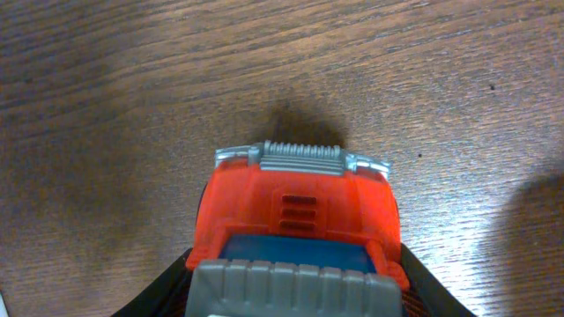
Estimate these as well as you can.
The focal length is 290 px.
Operator: Roughly how much farther back than point <221, 192> is point <53, 101>? No need to be exact. Don't use digits.
Robot: five centimetres
Operator: From the camera, how far is point <488, 285>? No need to be exact. Don't use digits.
Robot: eleven centimetres
Operator: How far does the camera sit from point <101, 281>? No need to be exact. Don't use digits.
Robot: thirteen centimetres
Operator: For this image, determine the depth of point <499, 80>. No need to be exact. Don't use digits.
Robot: ten centimetres
